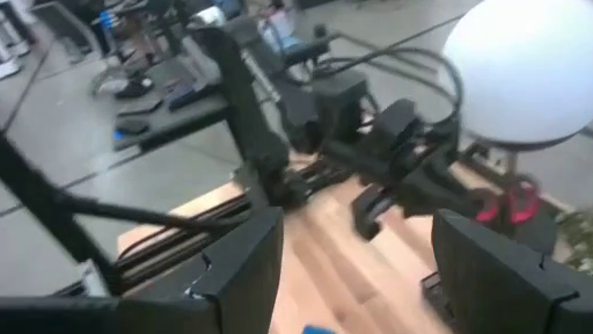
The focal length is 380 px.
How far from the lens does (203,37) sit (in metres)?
0.584

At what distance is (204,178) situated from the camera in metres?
2.541

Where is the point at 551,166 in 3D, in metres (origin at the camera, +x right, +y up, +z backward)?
(1.321, 0.002, -1.846)

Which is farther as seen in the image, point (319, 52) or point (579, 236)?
point (319, 52)

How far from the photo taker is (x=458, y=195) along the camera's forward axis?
39.0 centimetres

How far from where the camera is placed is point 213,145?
9.330ft

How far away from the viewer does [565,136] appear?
0.406 m

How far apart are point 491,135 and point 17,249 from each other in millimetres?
2830

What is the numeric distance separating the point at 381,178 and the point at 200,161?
7.915 ft

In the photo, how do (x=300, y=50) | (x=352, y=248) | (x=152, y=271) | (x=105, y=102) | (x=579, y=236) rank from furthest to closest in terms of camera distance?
1. (x=105, y=102)
2. (x=300, y=50)
3. (x=152, y=271)
4. (x=352, y=248)
5. (x=579, y=236)

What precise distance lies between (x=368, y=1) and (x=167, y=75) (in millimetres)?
4133

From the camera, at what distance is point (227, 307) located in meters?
0.064

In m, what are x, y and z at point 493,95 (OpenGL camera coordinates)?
(0.231, 0.083, -0.421)

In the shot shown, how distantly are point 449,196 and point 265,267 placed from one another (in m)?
0.342

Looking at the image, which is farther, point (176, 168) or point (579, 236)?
point (176, 168)

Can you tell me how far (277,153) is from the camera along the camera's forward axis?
74.5 centimetres

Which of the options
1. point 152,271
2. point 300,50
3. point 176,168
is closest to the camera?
point 152,271

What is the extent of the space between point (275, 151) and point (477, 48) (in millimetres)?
418

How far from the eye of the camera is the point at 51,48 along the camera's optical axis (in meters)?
5.574

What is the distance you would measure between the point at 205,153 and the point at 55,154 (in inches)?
60.43

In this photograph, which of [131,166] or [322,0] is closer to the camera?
[131,166]

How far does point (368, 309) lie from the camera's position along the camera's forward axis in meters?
0.592

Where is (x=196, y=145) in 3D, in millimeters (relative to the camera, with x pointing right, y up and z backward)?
(-755, 165, -2910)
